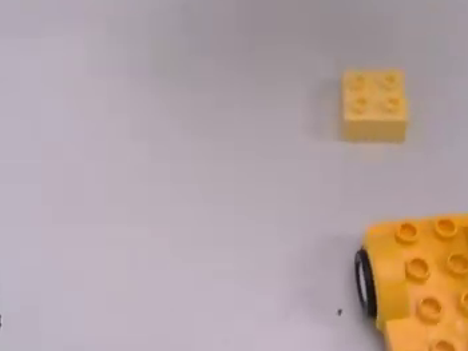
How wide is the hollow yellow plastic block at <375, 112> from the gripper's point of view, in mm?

Something like 32 millimetres.

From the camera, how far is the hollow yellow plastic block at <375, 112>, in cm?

About 26.9 centimetres from the camera.

